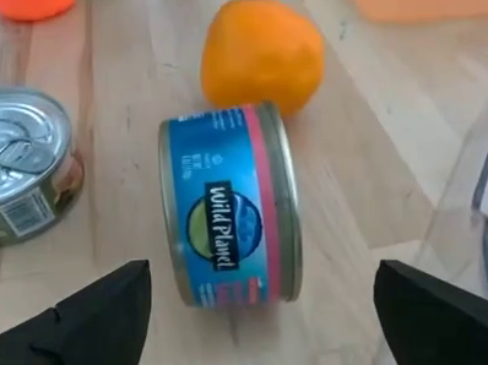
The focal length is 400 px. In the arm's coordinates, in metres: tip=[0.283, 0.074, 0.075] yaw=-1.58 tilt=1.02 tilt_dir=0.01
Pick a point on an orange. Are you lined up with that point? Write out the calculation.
Orange: pixel (263, 58)
Spot straight below the gripper: (254, 359)
Error right in the image ≈ 0.009 m
Error up in the image ≈ 0.139 m
Image right, in the arm's axes = (cos(yaw), sin(yaw)) = (cos(-1.58), sin(-1.58)) = (-0.009, -1.000)
Image up, in the arm's axes = (-sin(yaw), cos(yaw)) = (1.000, -0.009)
Move = error right × image right + error up × image up = 0.009 × (-0.009, -1.000) + 0.139 × (1.000, -0.009) = (0.139, -0.010) m
New position = tip + move = (0.283, 0.074) + (0.139, -0.010) = (0.422, 0.064) m
Distance to move = √(0.139² + (-0.010)²) = 0.139 m
Lined up (within 0.02 m)? 0.139 ≥ 0.02, so no
